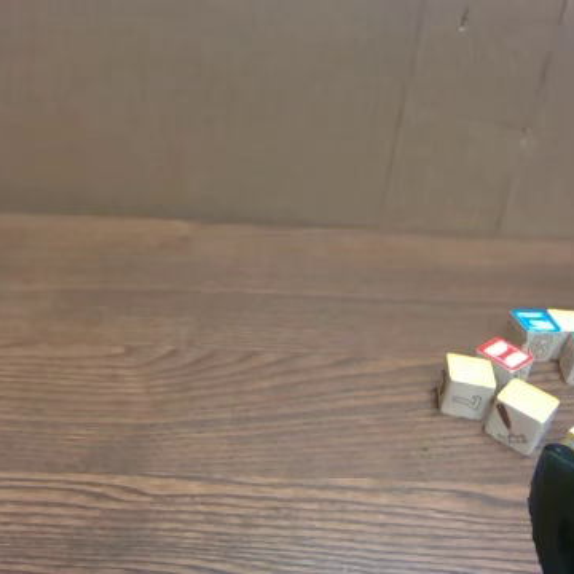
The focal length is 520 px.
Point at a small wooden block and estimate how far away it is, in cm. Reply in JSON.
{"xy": [523, 412], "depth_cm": 31.5}
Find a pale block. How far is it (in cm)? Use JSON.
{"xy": [466, 391], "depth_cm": 34.0}
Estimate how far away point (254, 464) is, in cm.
30.7
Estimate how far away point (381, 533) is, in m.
0.272
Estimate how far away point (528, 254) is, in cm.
58.3
